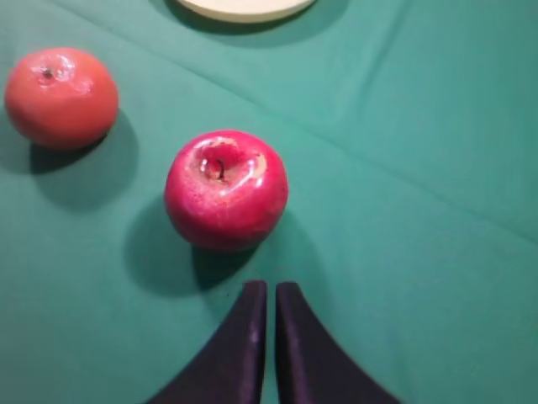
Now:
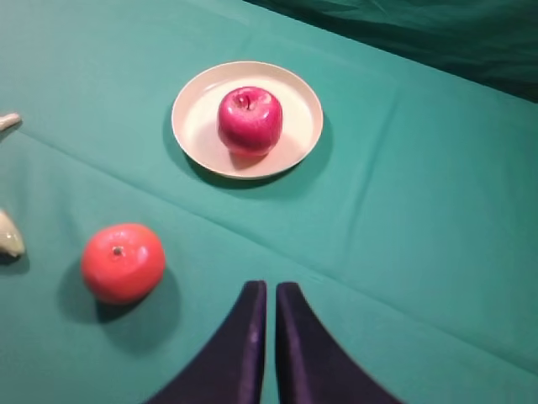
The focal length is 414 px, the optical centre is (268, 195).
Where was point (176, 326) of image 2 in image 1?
[129, 185]
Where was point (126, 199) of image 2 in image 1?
[80, 33]
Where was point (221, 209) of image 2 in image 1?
[199, 54]
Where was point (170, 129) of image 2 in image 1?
out of view
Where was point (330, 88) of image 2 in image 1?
out of view
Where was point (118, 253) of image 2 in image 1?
[49, 76]
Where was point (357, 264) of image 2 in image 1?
[366, 131]
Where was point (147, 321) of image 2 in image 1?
[93, 176]
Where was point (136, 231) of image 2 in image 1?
[78, 54]
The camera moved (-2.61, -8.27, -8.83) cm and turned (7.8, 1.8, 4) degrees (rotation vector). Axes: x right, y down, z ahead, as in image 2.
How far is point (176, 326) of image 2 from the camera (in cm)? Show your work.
In image 1: (129, 185)
Lens distortion: small
Corrected for the turn = (129, 185) rotated by (-7.8, -1.8, -4) degrees = (115, 252)
Shift in y = 252 - 326 = -74 px
Pixels from centre = 252 - 195 = 57 px
Depth = (focal length * move down - pixels from centre * move ahead) / shift = (414 * (-8.27) - 57 * (-8.83)) / (-74) = (-3423.78 - (-503.31)) / (-74) = -2920.47 / (-74) = 39.5 cm
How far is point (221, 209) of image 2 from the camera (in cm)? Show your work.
In image 1: (199, 54)
Lens distortion: small
Corrected for the turn = (199, 54) rotated by (-7.8, -1.8, -4) degrees = (181, 119)
Shift in y = 119 - 209 = -90 px
Pixels from centre = 119 - 195 = -76 px
Depth = (focal length * move down - pixels from centre * move ahead) / shift = (414 * (-8.27) - (-76) * (-8.83)) / (-90) = (-3423.78 - 671.08) / (-90) = -4094.86 / (-90) = 45.5 cm
